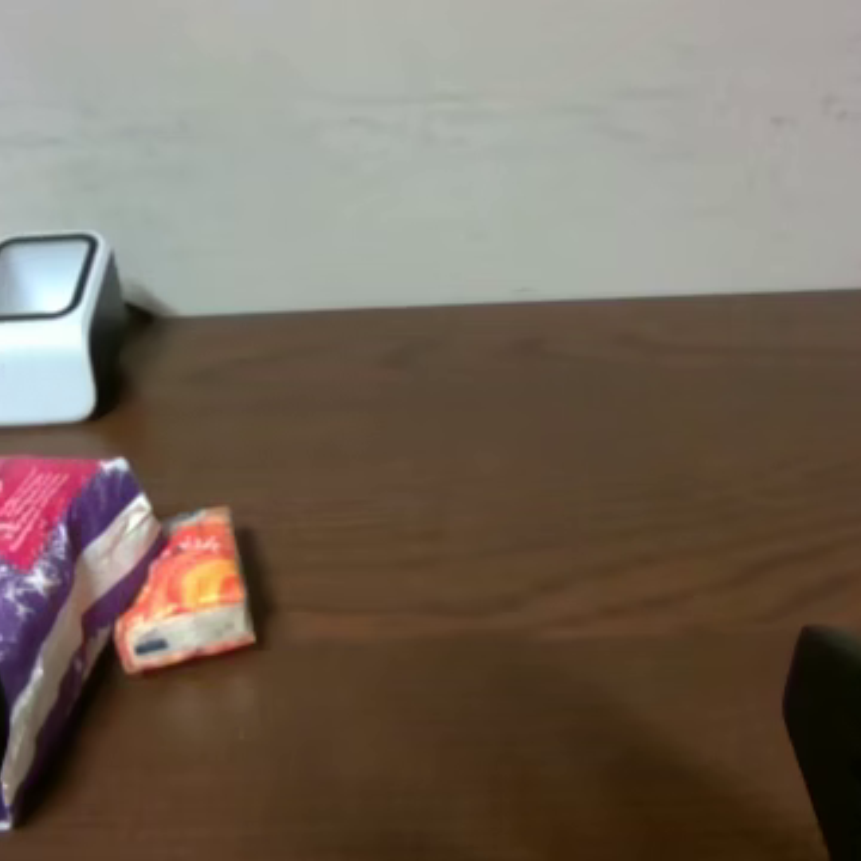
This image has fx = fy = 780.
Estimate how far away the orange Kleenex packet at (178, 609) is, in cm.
31.5
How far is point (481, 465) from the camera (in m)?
0.421
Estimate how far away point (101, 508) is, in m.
0.296
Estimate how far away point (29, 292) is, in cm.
48.4
